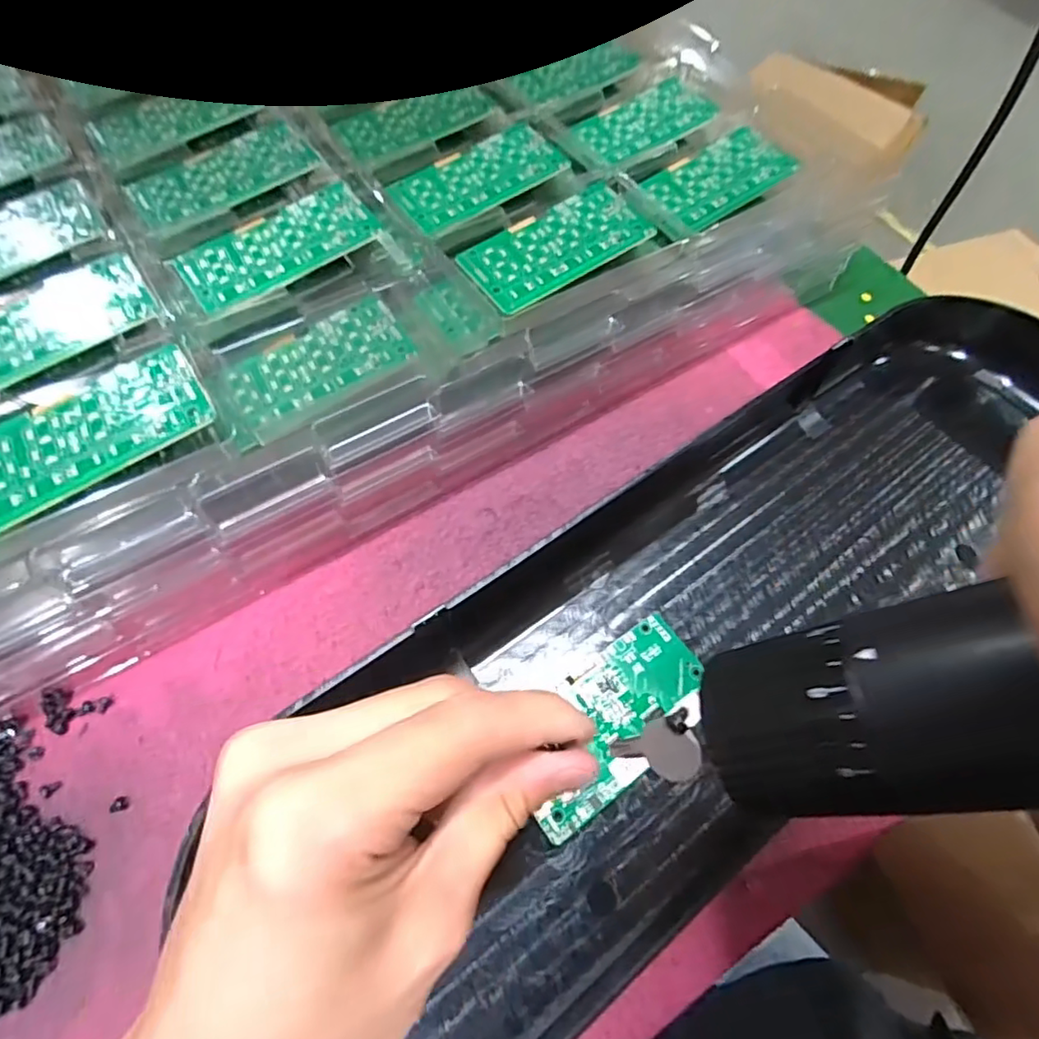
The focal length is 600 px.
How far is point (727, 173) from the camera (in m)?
0.335
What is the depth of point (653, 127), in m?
0.356
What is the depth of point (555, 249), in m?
0.301
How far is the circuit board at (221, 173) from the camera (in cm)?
32.1
